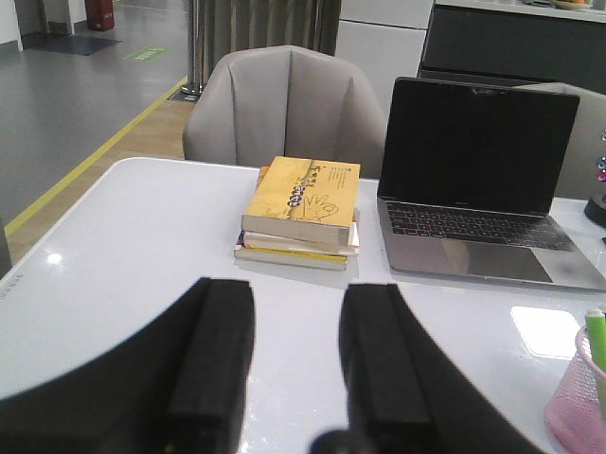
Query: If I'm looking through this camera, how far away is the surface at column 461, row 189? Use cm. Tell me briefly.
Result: 80.2 centimetres, roughly.
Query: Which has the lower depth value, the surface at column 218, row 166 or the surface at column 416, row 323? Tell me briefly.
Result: Looks like the surface at column 416, row 323.
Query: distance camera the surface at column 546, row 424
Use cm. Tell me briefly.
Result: 44.3 centimetres or so.
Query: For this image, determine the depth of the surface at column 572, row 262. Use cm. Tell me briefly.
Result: That's 68.5 centimetres.
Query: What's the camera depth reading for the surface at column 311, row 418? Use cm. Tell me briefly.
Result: Around 42.6 centimetres.
